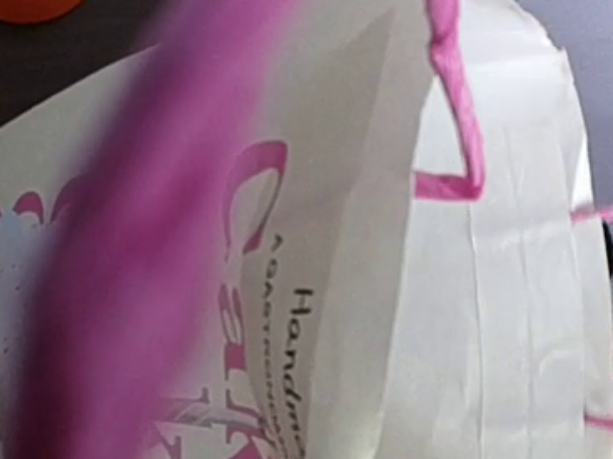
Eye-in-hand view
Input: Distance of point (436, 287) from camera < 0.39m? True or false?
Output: true
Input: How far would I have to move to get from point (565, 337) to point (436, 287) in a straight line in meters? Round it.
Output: 0.05
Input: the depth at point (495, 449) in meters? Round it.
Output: 0.17
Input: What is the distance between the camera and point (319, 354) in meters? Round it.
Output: 0.09
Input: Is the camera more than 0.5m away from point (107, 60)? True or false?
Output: false
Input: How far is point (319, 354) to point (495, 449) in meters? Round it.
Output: 0.12
